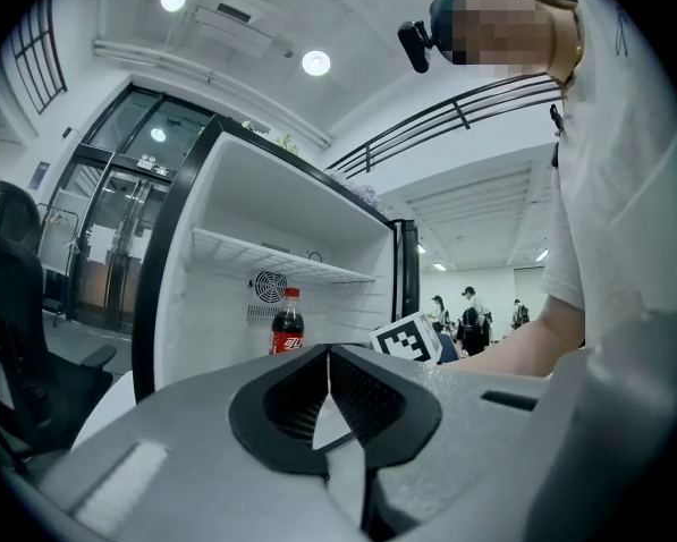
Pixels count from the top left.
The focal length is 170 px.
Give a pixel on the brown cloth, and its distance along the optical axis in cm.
not in this picture
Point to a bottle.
(289,323)
